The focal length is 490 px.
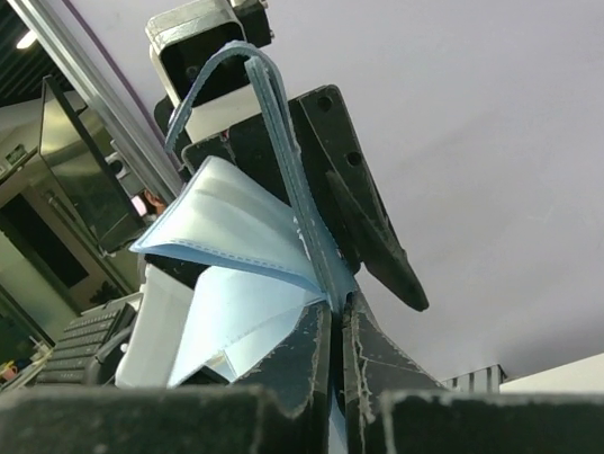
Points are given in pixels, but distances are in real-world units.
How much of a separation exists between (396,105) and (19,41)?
152.86 inches

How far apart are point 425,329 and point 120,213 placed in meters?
0.478

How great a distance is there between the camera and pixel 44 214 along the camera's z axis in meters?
4.862

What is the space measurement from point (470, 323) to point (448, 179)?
0.236 meters

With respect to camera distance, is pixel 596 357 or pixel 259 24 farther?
pixel 596 357

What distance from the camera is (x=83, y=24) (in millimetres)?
718

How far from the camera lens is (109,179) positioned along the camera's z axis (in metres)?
0.626

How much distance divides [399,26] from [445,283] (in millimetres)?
360

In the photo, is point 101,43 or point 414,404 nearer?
point 414,404

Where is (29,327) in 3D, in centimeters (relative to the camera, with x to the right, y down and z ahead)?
(-257.8, 95.9, 481.2)

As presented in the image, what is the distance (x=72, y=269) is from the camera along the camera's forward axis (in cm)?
496.4

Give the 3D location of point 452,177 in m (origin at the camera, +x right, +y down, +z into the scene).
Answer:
(0.202, -0.066, 0.635)

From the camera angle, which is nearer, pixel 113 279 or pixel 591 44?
pixel 591 44

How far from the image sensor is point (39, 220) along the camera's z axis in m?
4.896

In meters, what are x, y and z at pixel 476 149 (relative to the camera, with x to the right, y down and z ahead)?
(0.225, -0.100, 0.610)

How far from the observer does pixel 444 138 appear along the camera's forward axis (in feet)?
2.024

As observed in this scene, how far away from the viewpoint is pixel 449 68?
1.904 feet

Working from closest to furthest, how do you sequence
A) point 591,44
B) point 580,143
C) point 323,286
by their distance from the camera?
point 323,286
point 591,44
point 580,143

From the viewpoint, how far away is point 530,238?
636 mm

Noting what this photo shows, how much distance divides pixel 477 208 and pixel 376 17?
277 millimetres

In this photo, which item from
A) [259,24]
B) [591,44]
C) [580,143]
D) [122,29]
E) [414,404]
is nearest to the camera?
[414,404]

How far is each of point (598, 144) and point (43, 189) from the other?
509.0cm

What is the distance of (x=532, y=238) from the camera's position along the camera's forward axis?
635 mm
